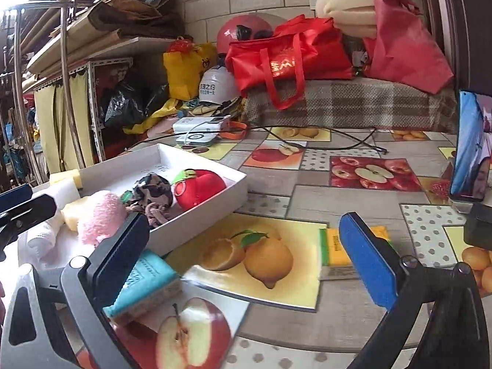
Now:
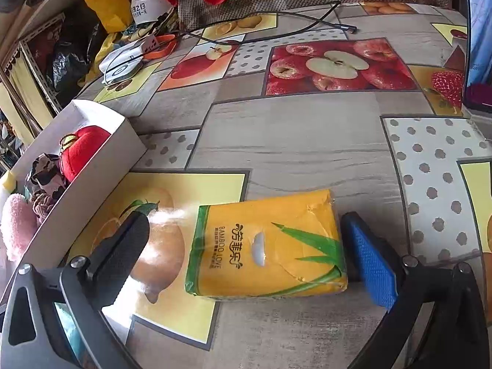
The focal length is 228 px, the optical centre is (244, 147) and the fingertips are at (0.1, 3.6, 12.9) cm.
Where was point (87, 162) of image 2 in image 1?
[215, 194]
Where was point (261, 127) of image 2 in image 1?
[331, 202]
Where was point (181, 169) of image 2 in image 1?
[282, 217]
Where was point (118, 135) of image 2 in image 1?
[240, 184]
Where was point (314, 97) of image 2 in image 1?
[361, 190]
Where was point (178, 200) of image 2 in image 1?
[284, 234]
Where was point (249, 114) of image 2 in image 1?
[322, 194]
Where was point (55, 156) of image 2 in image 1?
[164, 180]
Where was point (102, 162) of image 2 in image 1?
[225, 198]
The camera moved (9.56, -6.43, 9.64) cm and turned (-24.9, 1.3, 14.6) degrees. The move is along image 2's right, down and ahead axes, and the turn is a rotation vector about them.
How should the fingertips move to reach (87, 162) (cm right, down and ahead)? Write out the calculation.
In image 1: (215, 194)
Lens distortion: too large to triangulate
Depth by eye ≈ 15.7 cm
Right of the camera ≈ -13.1 cm
Down from the camera ≈ 1.3 cm
From the fingertips = (right, down, depth) - fingertips = (-13.1, 1.3, 15.7) - (0.1, 3.6, 12.9) = (-13.2, -2.3, 2.8) cm
Is that point where the fingertips would close? no
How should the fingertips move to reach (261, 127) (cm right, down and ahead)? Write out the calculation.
In image 1: (331, 202)
Lens distortion: too large to triangulate
Depth by eye ≈ 18.6 cm
Right of the camera = (x - centre x) * depth / focal length = (261 - 244) * 18.6 / 228 = 1.4 cm
Down from the camera = (y - centre y) * depth / focal length = (127 - 147) * 18.6 / 228 = -1.6 cm
From the fingertips = (right, down, depth) - fingertips = (1.4, -1.6, 18.6) - (0.1, 3.6, 12.9) = (1.3, -5.2, 5.7) cm
Is that point where the fingertips would close? no
